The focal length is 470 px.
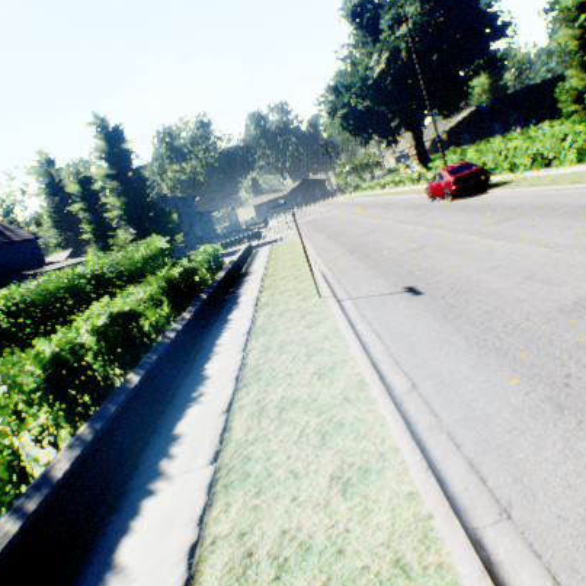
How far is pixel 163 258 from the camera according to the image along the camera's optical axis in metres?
16.4

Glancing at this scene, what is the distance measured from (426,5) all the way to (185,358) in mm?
48037

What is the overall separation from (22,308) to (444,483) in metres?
16.0

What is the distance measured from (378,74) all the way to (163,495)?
163 ft

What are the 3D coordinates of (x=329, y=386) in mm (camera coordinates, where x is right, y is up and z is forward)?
(472, -1244, 6401)

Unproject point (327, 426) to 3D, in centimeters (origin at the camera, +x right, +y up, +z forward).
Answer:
(38, -149, 534)

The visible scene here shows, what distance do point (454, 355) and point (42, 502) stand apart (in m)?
5.06

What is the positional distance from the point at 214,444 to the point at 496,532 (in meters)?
3.38

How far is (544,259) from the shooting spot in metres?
9.24

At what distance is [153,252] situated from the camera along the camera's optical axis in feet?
53.4

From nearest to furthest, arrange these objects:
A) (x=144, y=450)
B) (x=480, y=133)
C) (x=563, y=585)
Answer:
(x=563, y=585)
(x=144, y=450)
(x=480, y=133)

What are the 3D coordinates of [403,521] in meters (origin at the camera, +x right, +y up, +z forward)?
(0.81, -1.70, 3.62)

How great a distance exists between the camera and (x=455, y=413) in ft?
16.5

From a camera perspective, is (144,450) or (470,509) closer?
(470,509)

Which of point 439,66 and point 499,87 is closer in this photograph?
point 439,66

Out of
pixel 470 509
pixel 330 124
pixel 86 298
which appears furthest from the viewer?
pixel 330 124

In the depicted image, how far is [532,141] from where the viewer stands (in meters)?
23.1

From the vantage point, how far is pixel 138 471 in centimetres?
571

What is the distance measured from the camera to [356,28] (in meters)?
50.1

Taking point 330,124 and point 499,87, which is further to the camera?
point 499,87

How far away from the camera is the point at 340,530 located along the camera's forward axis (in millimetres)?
3728

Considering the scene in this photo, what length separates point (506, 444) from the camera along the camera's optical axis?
432cm

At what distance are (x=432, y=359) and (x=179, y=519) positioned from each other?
3788 millimetres
